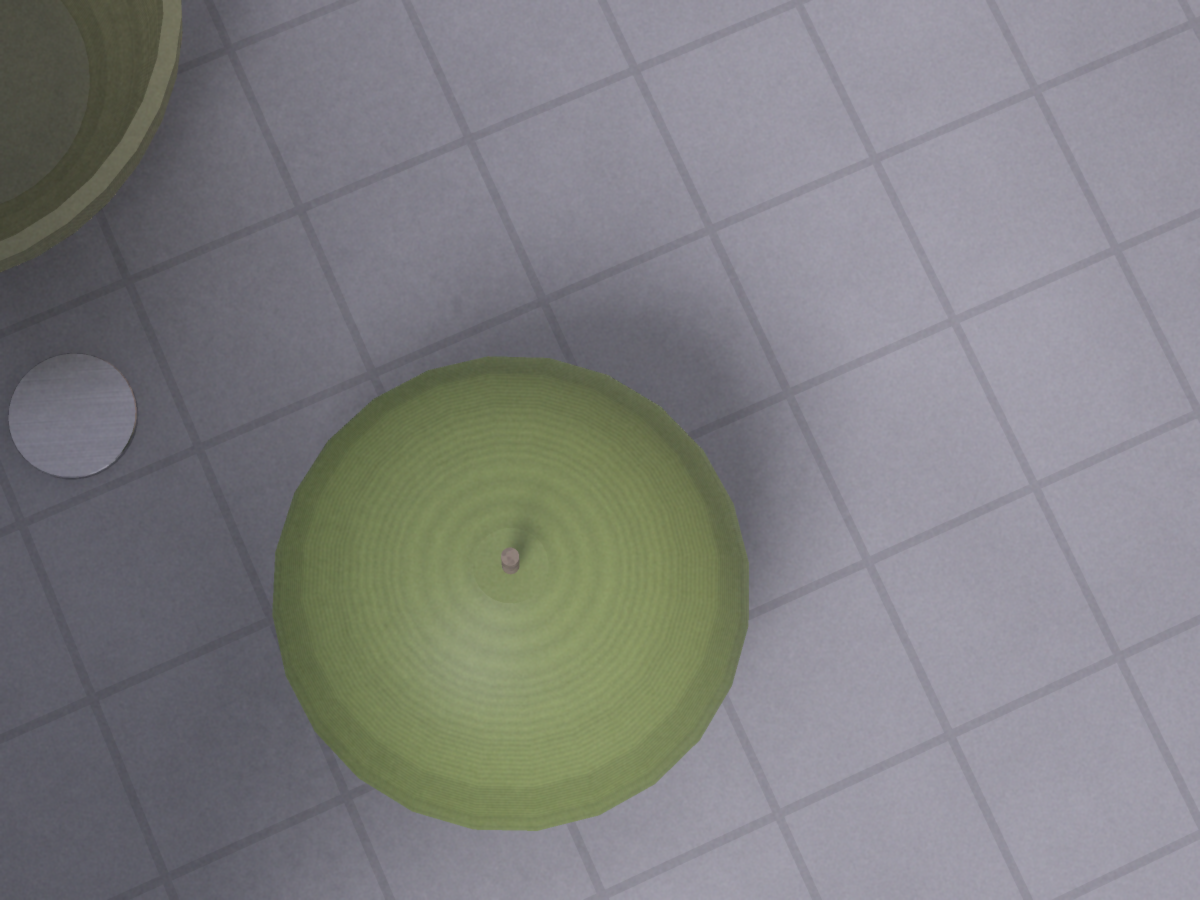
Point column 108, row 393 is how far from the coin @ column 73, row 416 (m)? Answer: about 0.007m
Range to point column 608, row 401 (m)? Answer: about 0.304m
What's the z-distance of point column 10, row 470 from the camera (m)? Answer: about 0.356m
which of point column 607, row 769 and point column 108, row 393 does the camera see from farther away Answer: point column 108, row 393
